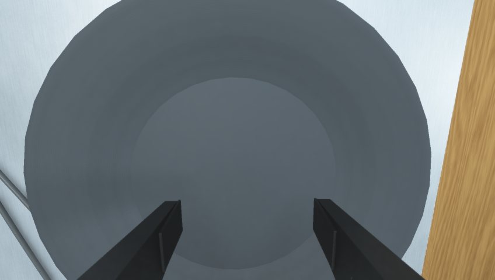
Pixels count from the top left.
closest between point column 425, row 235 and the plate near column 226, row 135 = The plate near column 226, row 135.
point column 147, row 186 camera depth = 17 centimetres.
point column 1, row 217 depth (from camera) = 17 centimetres.
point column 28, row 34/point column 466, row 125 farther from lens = Point column 466, row 125.
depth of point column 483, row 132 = 104 centimetres.
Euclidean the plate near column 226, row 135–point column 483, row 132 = 128 centimetres.
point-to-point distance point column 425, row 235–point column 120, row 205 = 21 centimetres.
